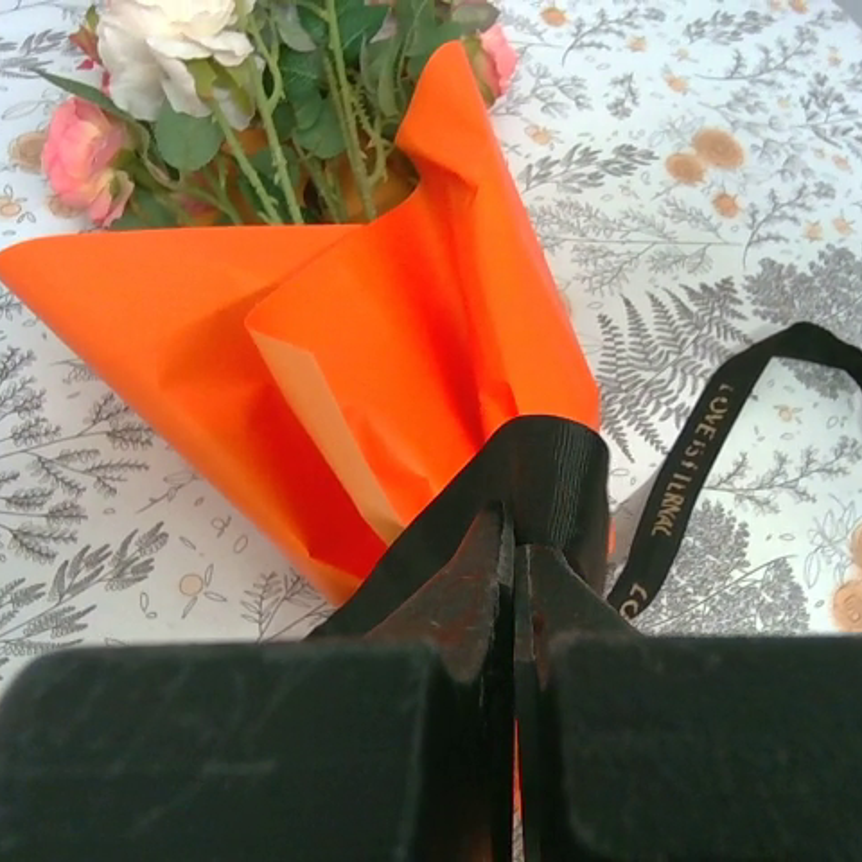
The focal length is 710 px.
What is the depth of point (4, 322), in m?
0.327
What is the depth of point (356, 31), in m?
0.360
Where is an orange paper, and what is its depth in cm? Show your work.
Location: (345, 333)
Endpoints: (158, 432), (541, 255)
Size in the image = sqrt((541 - 158)^2 + (432 - 255)^2) = 422 px
Real size: about 17.3 cm
Depth = focal length * real size / size in the image = 710 * 17.3 / 422 = 29.1 cm
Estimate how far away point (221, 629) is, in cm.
29.2
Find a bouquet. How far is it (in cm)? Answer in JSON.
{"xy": [318, 297], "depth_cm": 27.2}
